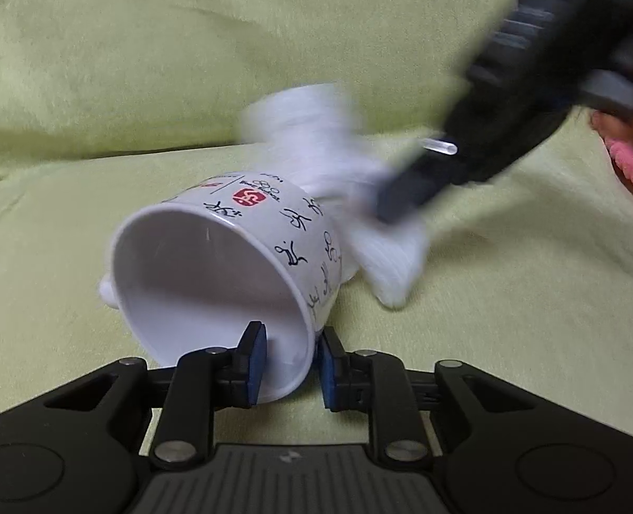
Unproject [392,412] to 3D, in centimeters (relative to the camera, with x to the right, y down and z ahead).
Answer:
(1.7, 3.3, 7.8)

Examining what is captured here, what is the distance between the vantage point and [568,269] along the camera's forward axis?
0.915ft

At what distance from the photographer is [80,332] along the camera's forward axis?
251 mm

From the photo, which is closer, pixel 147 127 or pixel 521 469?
pixel 521 469

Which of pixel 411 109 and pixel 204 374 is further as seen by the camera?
pixel 411 109

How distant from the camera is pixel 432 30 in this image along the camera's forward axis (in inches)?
18.38

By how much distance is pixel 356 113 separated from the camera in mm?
540

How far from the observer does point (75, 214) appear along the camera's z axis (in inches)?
16.35

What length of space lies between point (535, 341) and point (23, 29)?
0.854 m

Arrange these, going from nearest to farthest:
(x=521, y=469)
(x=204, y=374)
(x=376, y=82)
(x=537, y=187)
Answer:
(x=521, y=469) < (x=204, y=374) < (x=537, y=187) < (x=376, y=82)

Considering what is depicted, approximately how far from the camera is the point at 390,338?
0.237m

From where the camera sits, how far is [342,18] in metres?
0.462

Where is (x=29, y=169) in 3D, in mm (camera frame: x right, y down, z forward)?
(-554, -170, 597)

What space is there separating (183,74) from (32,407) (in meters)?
0.562

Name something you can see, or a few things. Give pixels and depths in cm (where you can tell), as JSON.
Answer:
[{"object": "white mug", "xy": [234, 270], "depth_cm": 18.3}, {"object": "crumpled white paper towel", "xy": [344, 197]}, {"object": "yellow-green sofa cover", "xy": [29, 296], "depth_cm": 28.6}]

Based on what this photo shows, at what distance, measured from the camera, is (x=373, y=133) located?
1.826 ft

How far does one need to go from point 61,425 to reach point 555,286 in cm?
31.2

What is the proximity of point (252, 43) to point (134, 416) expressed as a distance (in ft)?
1.737
